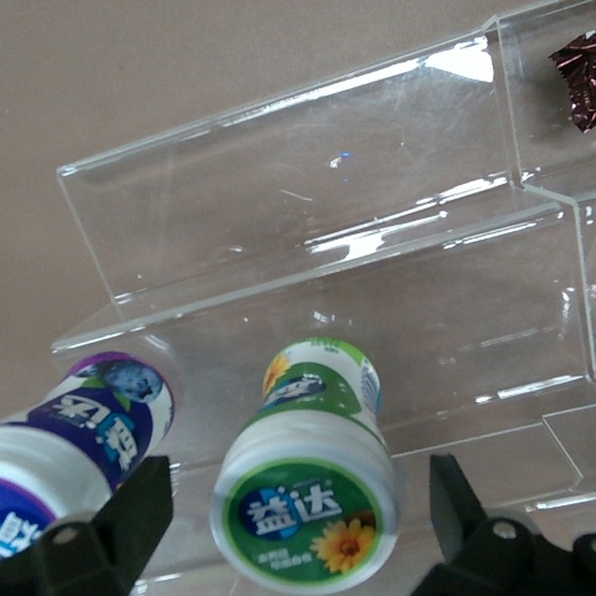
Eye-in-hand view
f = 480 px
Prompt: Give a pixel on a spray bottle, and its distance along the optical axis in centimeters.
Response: no spray bottle in view

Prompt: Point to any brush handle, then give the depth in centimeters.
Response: not found

